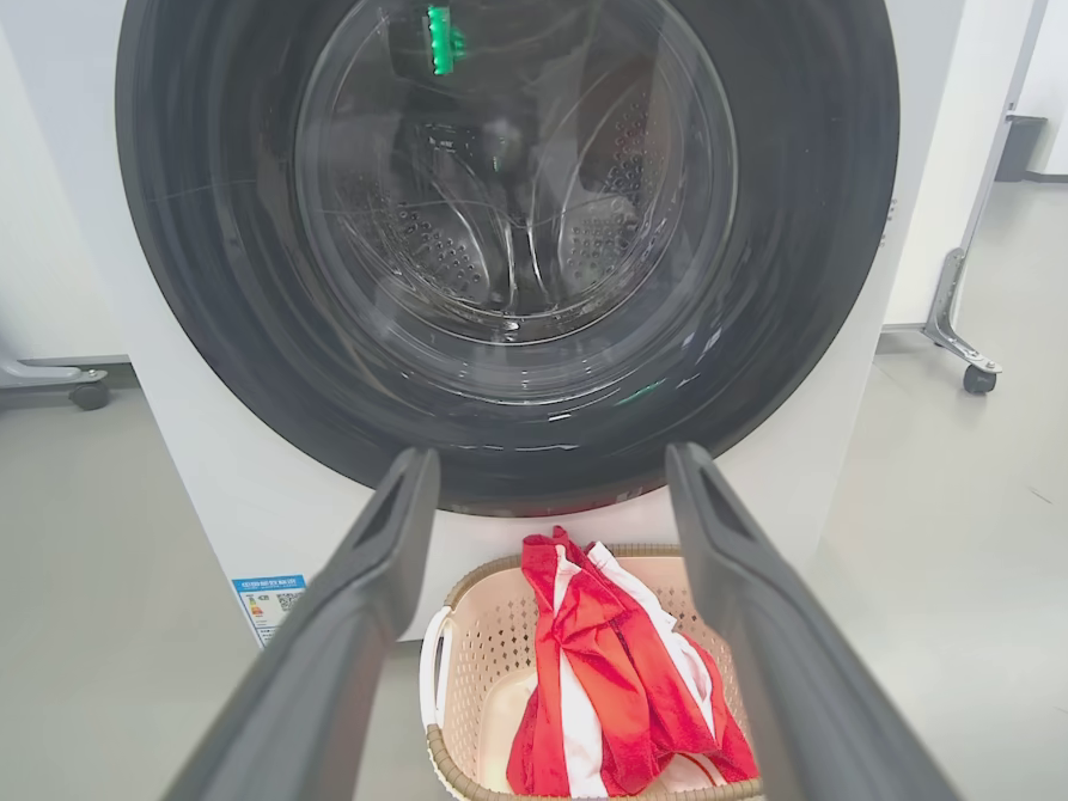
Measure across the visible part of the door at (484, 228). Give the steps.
Physical span: about 47.5 cm
Edges: (135, 228), (880, 228)
Apparent span = 880 - 135 = 745 px
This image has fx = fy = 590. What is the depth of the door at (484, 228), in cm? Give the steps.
Distance from the camera = focal length * physical span / apparent span = 590 * 47.5 / 745 = 37.6 cm
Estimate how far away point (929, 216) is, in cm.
105.4
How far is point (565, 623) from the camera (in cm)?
43.2
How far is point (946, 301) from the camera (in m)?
1.124
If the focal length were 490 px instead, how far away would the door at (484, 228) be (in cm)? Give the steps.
Distance from the camera = focal length * physical span / apparent span = 490 * 47.5 / 745 = 31.2 cm
